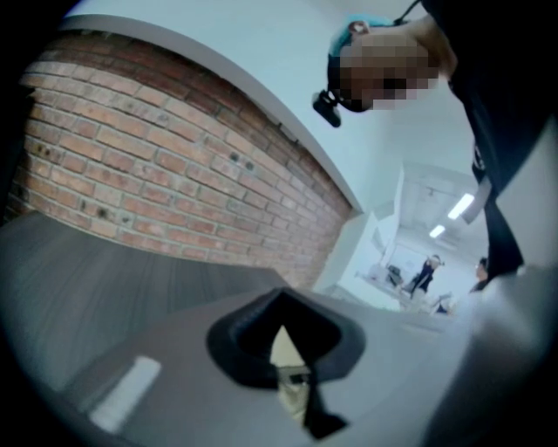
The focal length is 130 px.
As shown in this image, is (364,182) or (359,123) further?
(364,182)

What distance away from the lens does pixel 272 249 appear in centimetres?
71.5

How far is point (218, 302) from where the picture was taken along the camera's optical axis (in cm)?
33.5

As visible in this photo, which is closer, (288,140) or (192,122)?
(192,122)

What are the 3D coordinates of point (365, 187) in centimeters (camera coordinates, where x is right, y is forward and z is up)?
(69.5, 93.8, 30.5)

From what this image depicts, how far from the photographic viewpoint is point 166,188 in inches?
13.48

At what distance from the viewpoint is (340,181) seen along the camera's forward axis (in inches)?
29.44

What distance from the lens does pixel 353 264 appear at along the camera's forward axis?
1.16 m

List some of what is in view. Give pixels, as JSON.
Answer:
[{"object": "yellow cloth", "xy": [285, 354]}]

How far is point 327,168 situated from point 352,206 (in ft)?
1.91

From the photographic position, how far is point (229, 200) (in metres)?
0.49

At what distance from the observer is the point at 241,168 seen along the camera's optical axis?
1.574 ft

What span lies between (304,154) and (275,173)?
0.704 feet

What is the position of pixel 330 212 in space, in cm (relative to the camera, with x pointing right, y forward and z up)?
(37.6, 95.6, 9.1)

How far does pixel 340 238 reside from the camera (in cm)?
119.0

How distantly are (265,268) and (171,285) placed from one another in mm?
485

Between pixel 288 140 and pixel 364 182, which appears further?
pixel 364 182

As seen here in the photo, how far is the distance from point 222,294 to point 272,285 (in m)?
0.25
